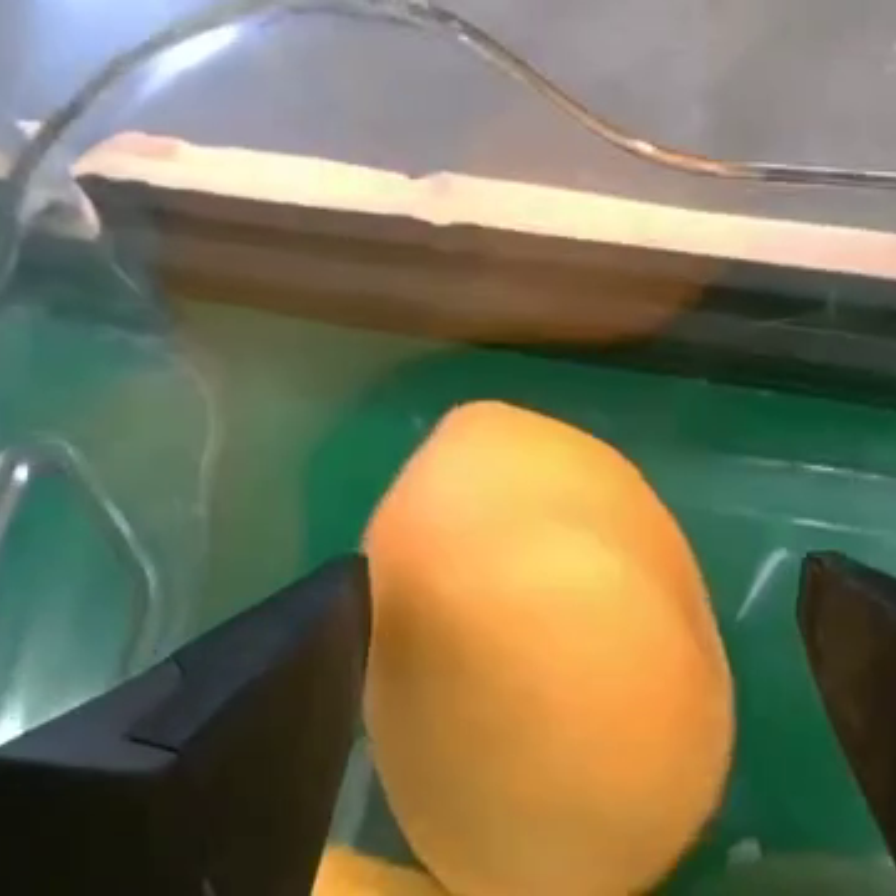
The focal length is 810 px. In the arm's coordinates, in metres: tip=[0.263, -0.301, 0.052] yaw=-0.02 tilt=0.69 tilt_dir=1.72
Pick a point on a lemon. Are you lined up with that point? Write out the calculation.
Lemon: at (546, 650)
Where the gripper would land if lowered straight down: (598, 587)
Offset right in the picture ~ -0.007 m
Offset up in the picture ~ -0.008 m
Picture right, in the arm's axes = (cos(yaw), sin(yaw)) = (cos(-0.02), sin(-0.02)) = (1.000, -0.020)
Picture up, in the arm's axes = (-sin(yaw), cos(yaw)) = (0.020, 1.000)
Move = offset right * picture right + offset up * picture up = -0.007 * (1.000, -0.020) + (-0.008) * (0.020, 1.000) = (-0.007, -0.008) m
New position = tip + move = (0.263, -0.301) + (-0.007, -0.008) = (0.256, -0.309) m
Length of the move = sqrt((-0.007)**2 + (-0.008)**2) = 0.011 m
Lined up (within 0.02 m)? 0.011 < 0.02, so yes
